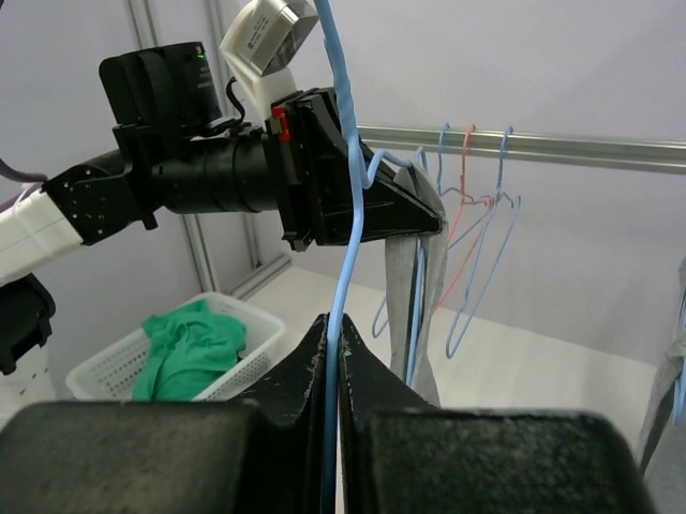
distant one of the point at (438, 311), the point at (572, 252): point at (438, 311)
the point at (453, 94) observed depth (inches): 32
the point at (481, 32) depth (from camera) (inches): 29
extra camera distance the point at (47, 107) compared to the point at (121, 115) (inches): 18
measured depth of the point at (343, 257) (inches): 46
